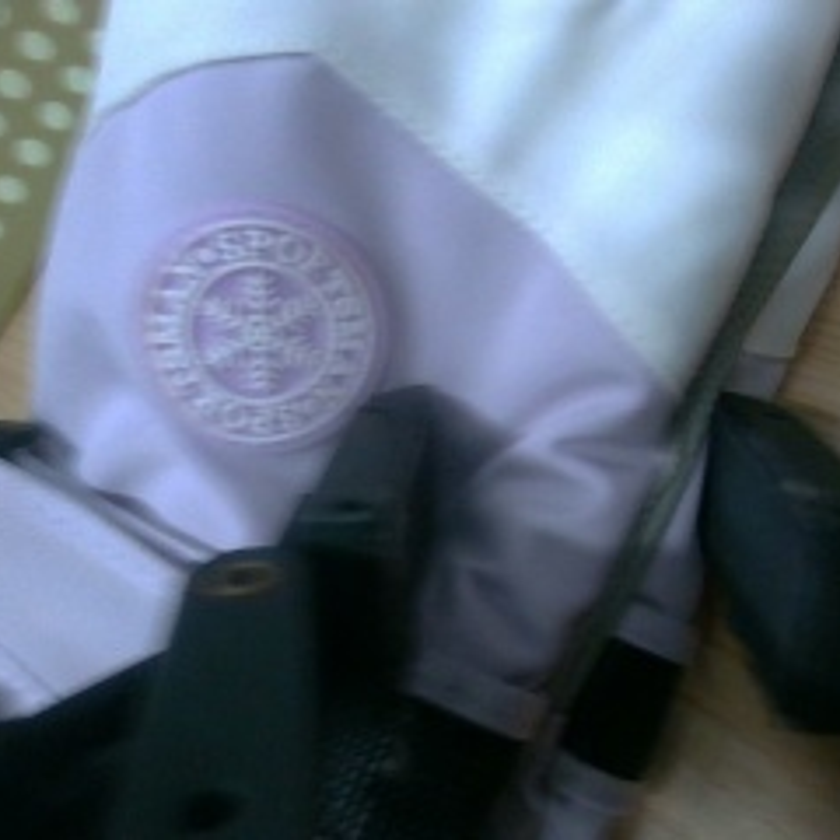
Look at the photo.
Question: How much is the width of the round snowflake badge at column 260, row 334? Report lengths in metres.
Answer: 0.030

Question: What's the camera depth reading for the round snowflake badge at column 260, row 334? Report lengths in metres.
Answer: 0.100

